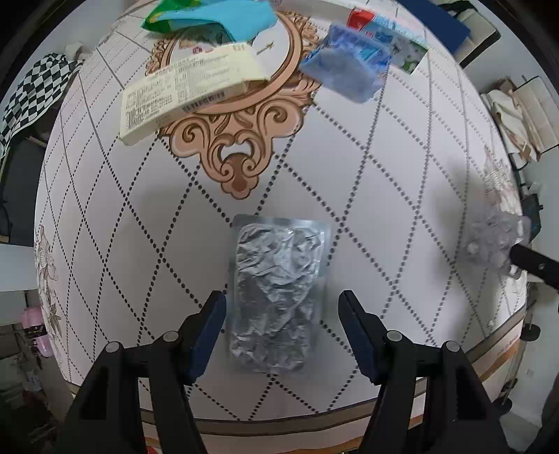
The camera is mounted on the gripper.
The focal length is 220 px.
point column 454, row 221 depth (from camera): 0.169 m
depth to point column 418, row 185: 0.168 m
range to point column 454, row 220: 0.169 m
point column 425, row 192 camera distance: 0.168 m
